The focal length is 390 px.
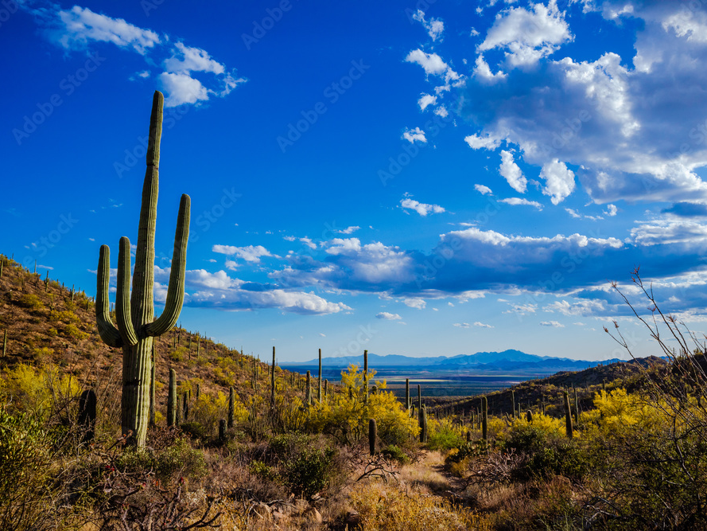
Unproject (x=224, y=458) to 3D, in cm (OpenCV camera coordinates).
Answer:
(-365, 551, 1129)

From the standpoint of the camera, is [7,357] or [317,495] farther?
[7,357]

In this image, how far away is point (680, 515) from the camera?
4.10 meters

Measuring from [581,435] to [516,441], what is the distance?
4263mm

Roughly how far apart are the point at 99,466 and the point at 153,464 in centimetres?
178

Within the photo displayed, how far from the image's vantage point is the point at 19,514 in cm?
386

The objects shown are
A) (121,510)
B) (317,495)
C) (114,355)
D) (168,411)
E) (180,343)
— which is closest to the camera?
(121,510)

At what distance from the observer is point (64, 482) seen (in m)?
4.26

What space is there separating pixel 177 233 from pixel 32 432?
21.6 feet

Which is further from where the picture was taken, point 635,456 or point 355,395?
point 355,395

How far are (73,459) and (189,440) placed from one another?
32.6ft

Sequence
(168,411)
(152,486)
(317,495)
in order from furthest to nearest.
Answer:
1. (168,411)
2. (317,495)
3. (152,486)

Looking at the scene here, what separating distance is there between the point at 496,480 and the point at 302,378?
1510 inches

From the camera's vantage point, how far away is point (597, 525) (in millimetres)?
4861

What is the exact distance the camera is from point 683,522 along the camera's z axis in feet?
12.3

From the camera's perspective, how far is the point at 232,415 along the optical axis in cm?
2060

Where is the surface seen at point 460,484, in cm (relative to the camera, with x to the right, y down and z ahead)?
(344, 697, 1230)

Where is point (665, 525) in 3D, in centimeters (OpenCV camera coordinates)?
(321, 268, 389)

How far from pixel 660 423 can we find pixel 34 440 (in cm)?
749

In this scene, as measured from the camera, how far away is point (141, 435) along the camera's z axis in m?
9.25

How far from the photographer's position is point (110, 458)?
6413 mm

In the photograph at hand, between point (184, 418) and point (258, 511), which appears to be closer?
point (258, 511)

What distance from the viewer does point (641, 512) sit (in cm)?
448
